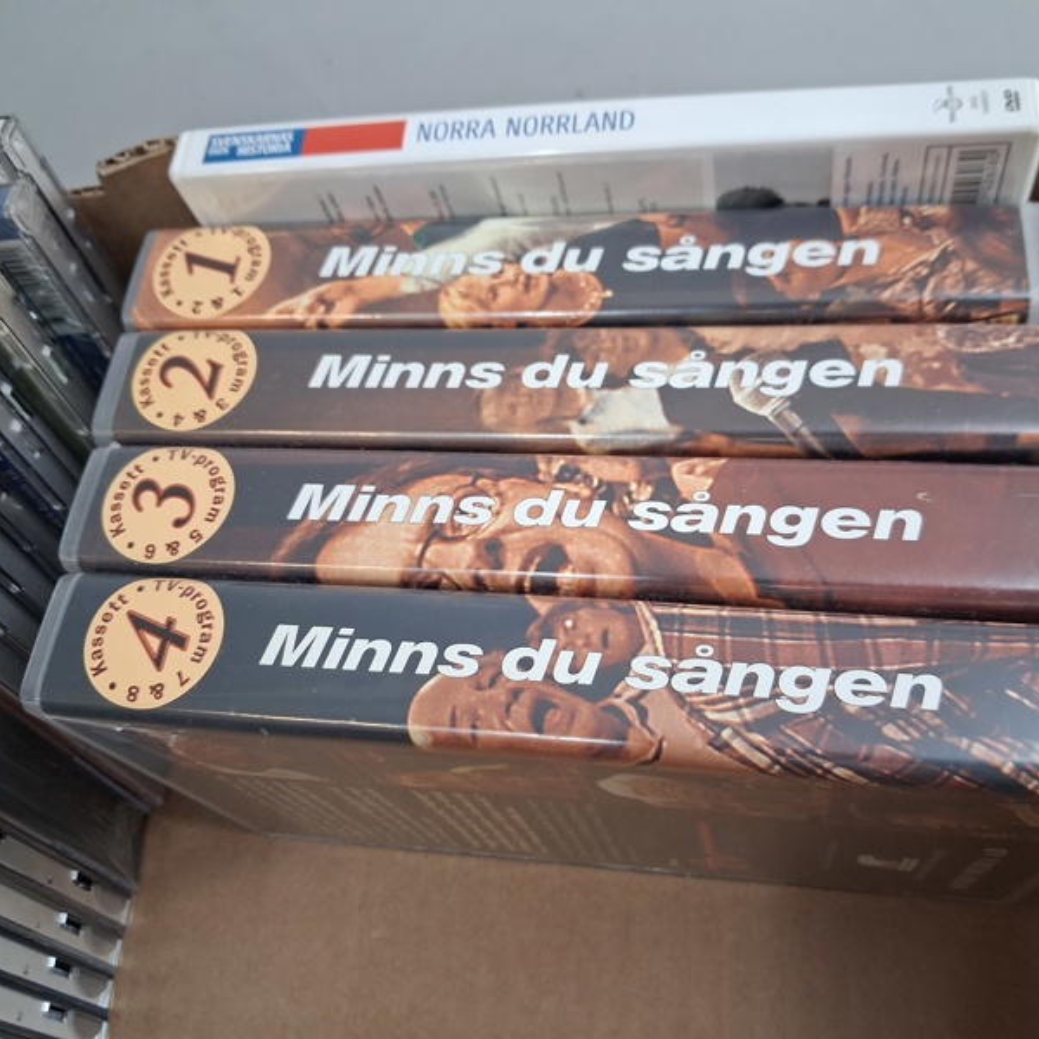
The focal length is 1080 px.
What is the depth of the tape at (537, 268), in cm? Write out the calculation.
Edge pixels: (133, 274), (1038, 262)
Actual span ≈ 24.9 cm
Apparent span = √((1038 − 133)² + (274 − 262)²) = 905 px
Depth = focal length × actual span ÷ apparent span = 1080 × 24.9 ÷ 905 = 29.7 cm
